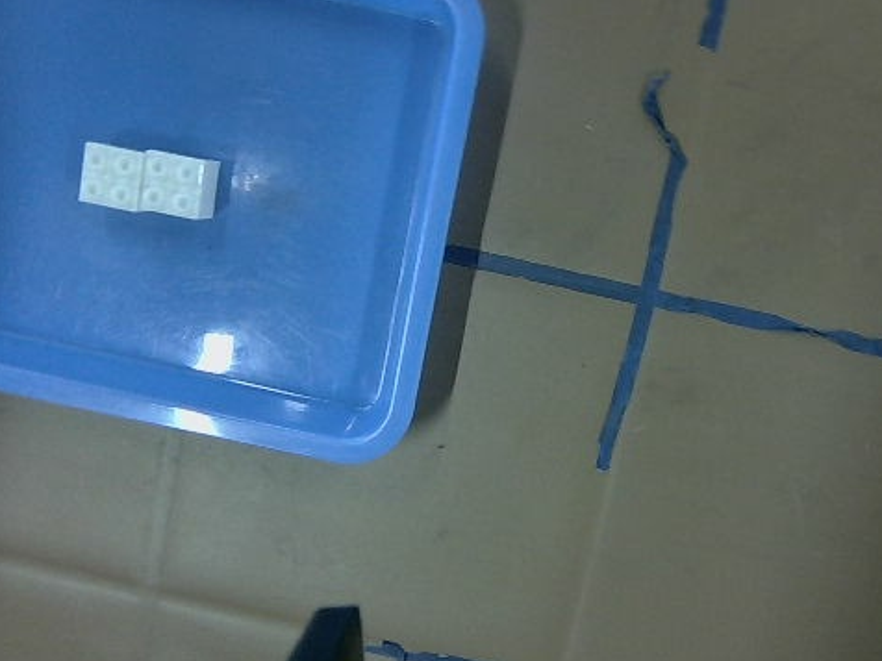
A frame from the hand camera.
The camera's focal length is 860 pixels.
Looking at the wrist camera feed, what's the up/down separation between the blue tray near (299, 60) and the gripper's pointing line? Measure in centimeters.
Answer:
15.9 cm up
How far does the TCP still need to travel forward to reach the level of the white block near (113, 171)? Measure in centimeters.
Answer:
31.2 cm
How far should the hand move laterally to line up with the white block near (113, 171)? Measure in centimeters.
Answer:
24.9 cm left
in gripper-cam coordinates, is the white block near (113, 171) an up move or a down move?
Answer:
Up
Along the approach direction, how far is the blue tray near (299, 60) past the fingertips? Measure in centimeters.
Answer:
32.4 cm
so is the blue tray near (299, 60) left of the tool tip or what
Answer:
Yes
